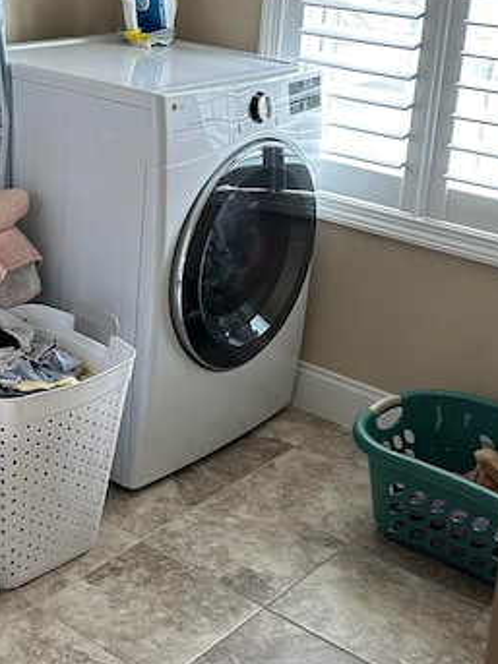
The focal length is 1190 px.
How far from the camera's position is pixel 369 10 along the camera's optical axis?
2.81 m

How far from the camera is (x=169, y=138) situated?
7.98ft

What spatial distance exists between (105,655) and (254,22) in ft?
5.28

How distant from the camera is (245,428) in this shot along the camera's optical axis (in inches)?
121

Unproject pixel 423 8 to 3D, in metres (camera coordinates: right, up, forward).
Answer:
(0.40, 0.75, 2.74)

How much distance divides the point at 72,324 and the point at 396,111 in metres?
0.94

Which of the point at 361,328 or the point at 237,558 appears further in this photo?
the point at 361,328

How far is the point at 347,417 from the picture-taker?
3.21 metres

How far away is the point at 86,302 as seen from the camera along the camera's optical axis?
265 centimetres

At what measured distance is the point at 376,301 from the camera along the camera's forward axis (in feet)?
10.1

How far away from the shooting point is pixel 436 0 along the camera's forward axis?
2.71 metres

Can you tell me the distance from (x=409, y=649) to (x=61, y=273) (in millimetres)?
1056

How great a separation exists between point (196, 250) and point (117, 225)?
0.19 metres

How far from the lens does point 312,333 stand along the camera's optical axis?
3217mm

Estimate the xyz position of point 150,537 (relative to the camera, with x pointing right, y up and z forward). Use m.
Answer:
(-0.22, -0.44, 2.64)

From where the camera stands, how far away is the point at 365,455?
293cm

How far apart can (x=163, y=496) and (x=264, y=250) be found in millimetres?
626

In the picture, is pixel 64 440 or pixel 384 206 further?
pixel 384 206

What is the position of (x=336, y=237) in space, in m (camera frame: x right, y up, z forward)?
(0.22, 0.25, 3.09)

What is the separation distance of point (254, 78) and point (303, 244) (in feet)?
1.58

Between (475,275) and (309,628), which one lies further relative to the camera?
(475,275)
